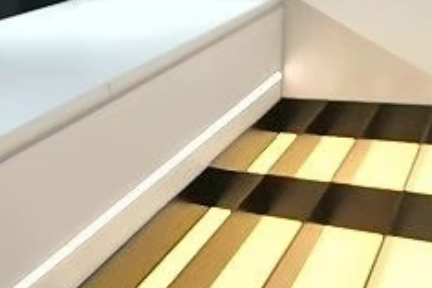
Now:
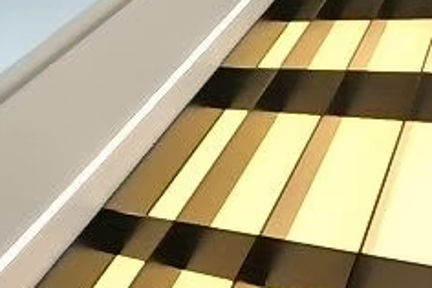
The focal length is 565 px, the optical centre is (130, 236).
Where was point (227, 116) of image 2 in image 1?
[212, 214]
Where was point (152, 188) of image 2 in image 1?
[128, 277]
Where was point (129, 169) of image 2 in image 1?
[106, 256]
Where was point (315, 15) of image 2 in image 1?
[304, 129]
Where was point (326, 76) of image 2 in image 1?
[311, 185]
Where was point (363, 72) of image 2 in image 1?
[346, 185]
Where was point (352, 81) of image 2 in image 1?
[335, 193]
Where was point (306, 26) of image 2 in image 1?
[294, 138]
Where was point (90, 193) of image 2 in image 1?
[64, 274]
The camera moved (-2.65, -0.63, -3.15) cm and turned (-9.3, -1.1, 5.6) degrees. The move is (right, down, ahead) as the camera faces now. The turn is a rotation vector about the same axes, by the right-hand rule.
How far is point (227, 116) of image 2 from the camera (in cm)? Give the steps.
Same point in image 1: (212, 214)
Lens distortion: small
Corrected for the turn = (212, 214) rotated by (9.3, 1.1, -5.6) degrees = (218, 112)
Parallax in x = 218 - 227 = -9 px, too small to triangulate
Depth by eye ≈ 132.7 cm
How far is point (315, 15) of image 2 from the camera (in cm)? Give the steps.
Same point in image 1: (304, 129)
Lens distortion: small
Corrected for the turn = (304, 129) rotated by (9.3, 1.1, -5.6) degrees = (308, 11)
Parallax in x = 308 - 315 = -7 px, too small to triangulate
Depth by eye ≈ 164.5 cm
